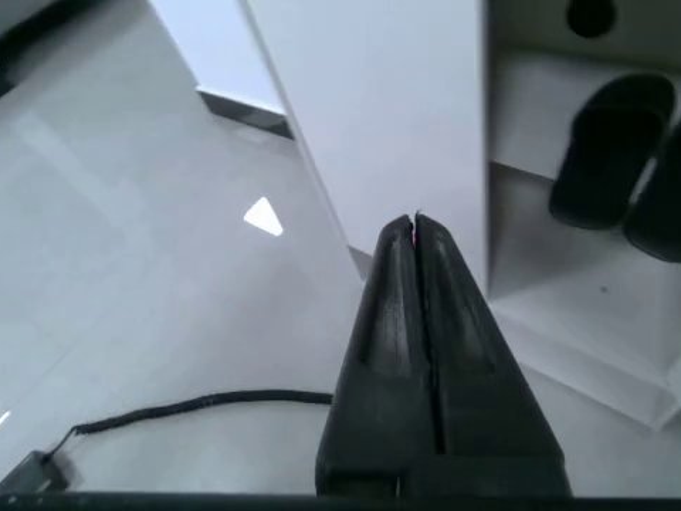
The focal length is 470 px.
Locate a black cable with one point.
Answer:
(170, 409)

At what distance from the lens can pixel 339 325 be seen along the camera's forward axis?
90.1 cm

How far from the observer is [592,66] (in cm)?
54.9

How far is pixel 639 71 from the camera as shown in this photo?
0.525 meters

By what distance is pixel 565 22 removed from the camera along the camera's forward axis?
0.541 meters

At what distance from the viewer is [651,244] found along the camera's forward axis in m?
0.429

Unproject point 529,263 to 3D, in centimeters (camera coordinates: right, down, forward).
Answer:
(30.4, 1.2, 72.0)

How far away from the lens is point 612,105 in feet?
1.610

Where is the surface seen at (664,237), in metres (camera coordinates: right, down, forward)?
(0.316, -0.017, 0.424)

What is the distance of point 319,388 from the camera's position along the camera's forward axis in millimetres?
837

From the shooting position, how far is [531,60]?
1.923 ft

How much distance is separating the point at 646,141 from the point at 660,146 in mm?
16

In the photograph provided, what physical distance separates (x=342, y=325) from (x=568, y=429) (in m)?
0.429

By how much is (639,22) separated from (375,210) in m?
0.417
